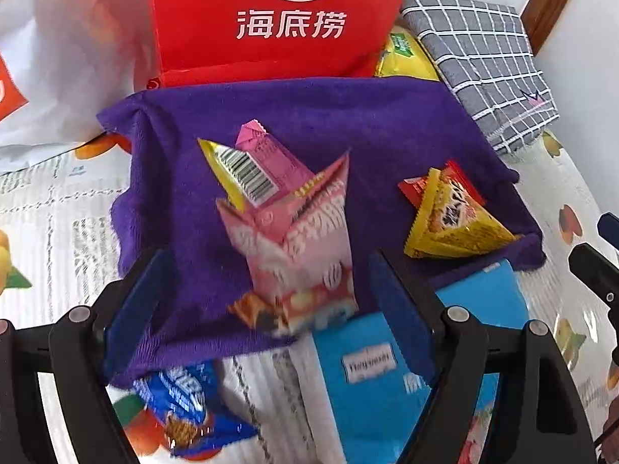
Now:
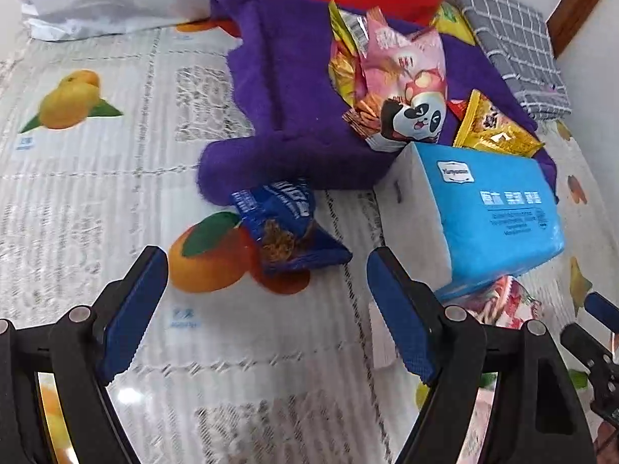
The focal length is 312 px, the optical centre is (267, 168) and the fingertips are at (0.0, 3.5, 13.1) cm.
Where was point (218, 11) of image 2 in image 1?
[110, 129]
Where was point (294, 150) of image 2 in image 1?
[177, 354]
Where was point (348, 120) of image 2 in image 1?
[234, 313]
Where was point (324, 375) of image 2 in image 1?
out of view
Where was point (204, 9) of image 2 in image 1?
[97, 127]
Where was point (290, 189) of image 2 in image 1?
[184, 379]
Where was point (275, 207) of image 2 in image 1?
[170, 402]
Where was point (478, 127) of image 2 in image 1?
[436, 224]
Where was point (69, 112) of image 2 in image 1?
out of view
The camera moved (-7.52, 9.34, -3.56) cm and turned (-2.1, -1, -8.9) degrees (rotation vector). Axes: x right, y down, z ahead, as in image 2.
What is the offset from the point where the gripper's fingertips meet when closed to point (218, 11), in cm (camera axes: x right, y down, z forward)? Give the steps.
Same point in image 1: (110, 129)
Lens distortion: too large to triangulate
Depth ≈ 27.7 cm
Right of the camera ≈ -4.8 cm
Down from the camera ≈ -15.5 cm
Offset = (right, down, depth) - fingertips = (-4.8, -15.5, 27.7) - (0.0, 3.5, 13.1) = (-4.8, -19.0, 14.6) cm
Would the fingertips close on that exact spot? no
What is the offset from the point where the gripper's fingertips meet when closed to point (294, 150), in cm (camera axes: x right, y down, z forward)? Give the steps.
Same point in image 1: (177, 354)
Lens distortion: too large to triangulate
Depth ≈ 17.4 cm
Right of the camera = (x - centre x) · depth / focal length = (294 - 267) · 17.4 / 312 = 1.5 cm
Down from the camera = (y - centre y) · depth / focal length = (150 - 168) · 17.4 / 312 = -1.0 cm
Offset = (right, down, depth) - fingertips = (1.5, -1.0, 17.4) - (0.0, 3.5, 13.1) = (1.5, -4.5, 4.3) cm
Would the fingertips close on that exact spot? no
